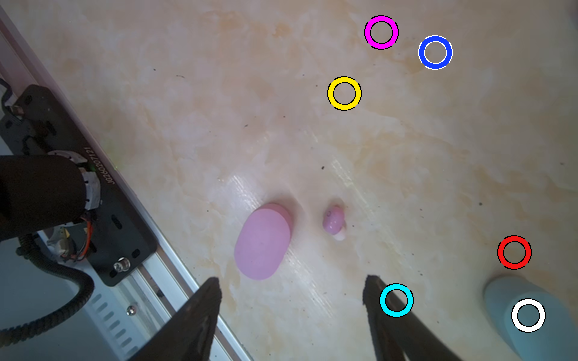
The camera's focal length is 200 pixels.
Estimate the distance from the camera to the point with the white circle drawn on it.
Roughly 0.144 m

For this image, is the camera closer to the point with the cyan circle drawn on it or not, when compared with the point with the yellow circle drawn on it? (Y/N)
Y

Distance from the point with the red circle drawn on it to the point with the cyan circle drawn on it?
Roughly 0.166 m

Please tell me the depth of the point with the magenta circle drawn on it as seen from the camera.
Roughly 0.163 m

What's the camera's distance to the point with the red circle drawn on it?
Roughly 0.164 m

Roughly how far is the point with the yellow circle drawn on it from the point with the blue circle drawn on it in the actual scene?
Roughly 0.075 m

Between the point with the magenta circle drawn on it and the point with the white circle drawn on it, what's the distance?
Roughly 0.224 m

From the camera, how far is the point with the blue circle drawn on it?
Roughly 0.160 m

